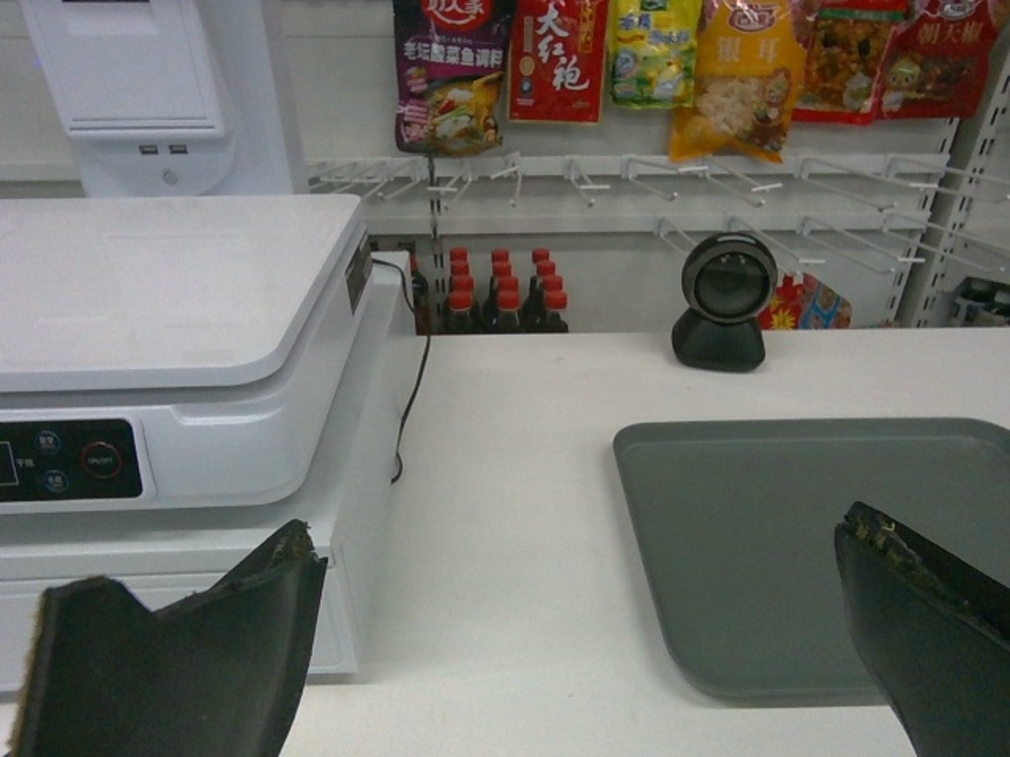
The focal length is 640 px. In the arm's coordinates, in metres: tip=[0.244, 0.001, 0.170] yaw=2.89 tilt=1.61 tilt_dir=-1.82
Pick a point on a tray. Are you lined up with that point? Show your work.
Tray: at (720, 548)
Spot straight below the gripper: below the image
Gap right in the image ≈ 0.129 m
Gap up in the image ≈ 0.250 m
Image right, in the arm's axes = (cos(yaw), sin(yaw)) = (cos(2.89), sin(2.89)) = (-0.969, 0.249)
Image up, in the arm's axes = (-sin(yaw), cos(yaw)) = (-0.249, -0.969)
Move = gap right × image right + gap up × image up = 0.129 × (-0.969, 0.249) + 0.250 × (-0.249, -0.969) = (-0.187, -0.210) m
Target = tip + move = (0.244, 0.001) + (-0.187, -0.210) = (0.057, -0.209) m
Length of the move = √((-0.187)² + (-0.210)²) = 0.281 m
Lined up (within 0.02 m)? 0.281 ≥ 0.02, so no
